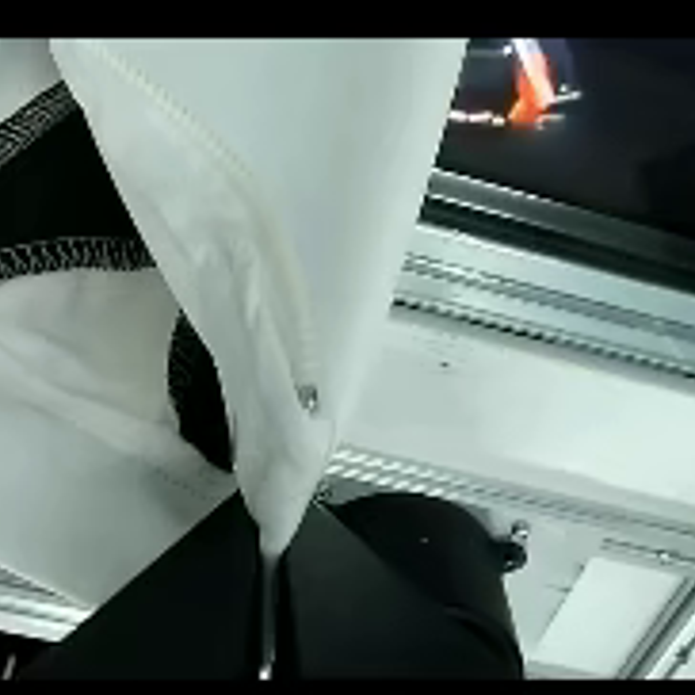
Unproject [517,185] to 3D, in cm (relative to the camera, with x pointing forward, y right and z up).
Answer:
(37.4, 6.9, 6.6)

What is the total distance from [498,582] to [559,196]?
0.604 ft

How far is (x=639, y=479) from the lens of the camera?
1.465 feet

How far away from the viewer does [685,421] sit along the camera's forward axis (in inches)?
16.98

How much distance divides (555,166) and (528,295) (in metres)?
0.057

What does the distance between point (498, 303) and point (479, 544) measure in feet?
0.405

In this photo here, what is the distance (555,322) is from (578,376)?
32 millimetres

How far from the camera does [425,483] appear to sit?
439mm

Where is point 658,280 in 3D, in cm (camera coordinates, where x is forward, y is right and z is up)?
(39.6, 13.3, 2.8)

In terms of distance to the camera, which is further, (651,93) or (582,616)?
(582,616)

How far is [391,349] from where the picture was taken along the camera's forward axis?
40.6cm

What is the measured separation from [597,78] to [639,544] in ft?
0.787

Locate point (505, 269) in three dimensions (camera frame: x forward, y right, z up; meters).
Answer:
(0.388, 0.068, 0.033)

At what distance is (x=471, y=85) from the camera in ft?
1.159

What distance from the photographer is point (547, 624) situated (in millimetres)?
494

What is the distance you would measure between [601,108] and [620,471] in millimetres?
179

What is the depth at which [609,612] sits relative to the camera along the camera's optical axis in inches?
19.69

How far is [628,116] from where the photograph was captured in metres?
0.363

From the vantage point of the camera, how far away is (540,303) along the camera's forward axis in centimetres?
39.7
